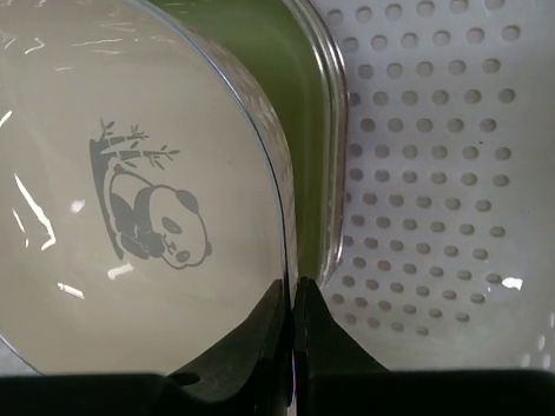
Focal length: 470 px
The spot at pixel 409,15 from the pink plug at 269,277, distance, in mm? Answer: Not found.
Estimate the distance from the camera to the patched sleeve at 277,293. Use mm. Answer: Not found.
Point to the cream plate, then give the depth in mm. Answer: 112,203, 194 mm
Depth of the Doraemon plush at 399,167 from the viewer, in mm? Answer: Can't see any Doraemon plush.
